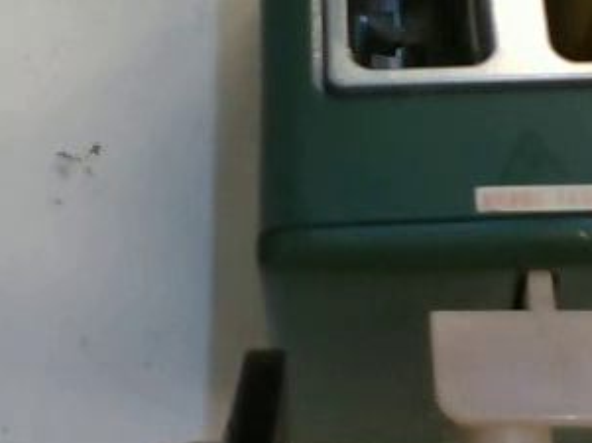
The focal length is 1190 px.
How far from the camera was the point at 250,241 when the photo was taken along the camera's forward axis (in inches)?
17.36

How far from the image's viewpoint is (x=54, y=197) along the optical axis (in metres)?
0.46

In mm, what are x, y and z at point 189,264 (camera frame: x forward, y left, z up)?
(439, 39, -16)

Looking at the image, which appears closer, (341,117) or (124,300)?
(341,117)

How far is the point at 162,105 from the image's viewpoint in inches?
18.55

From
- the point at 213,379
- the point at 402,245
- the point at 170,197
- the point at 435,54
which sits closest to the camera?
the point at 402,245

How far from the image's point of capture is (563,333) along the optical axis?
26.6cm

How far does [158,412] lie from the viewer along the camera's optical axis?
0.41 m

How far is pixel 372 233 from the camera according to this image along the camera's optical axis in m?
0.26

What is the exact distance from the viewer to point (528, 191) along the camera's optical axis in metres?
0.26

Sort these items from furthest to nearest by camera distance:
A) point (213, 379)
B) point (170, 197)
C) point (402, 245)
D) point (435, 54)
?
point (170, 197) → point (213, 379) → point (435, 54) → point (402, 245)

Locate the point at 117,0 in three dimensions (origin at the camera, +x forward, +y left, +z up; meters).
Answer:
(0.497, 0.075, 0.092)

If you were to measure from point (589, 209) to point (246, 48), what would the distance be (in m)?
0.25

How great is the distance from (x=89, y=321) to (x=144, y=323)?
0.02 m

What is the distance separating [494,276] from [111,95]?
24.8 centimetres

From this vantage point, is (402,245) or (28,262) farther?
(28,262)

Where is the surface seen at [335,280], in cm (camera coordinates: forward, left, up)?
(26.9, -0.9, -1.3)

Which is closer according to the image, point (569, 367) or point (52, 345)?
point (569, 367)

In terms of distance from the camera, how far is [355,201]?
26.3cm

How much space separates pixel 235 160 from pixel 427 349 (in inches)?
6.80

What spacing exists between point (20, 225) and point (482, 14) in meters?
0.22

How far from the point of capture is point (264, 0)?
0.29 m

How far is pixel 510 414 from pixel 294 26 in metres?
0.10
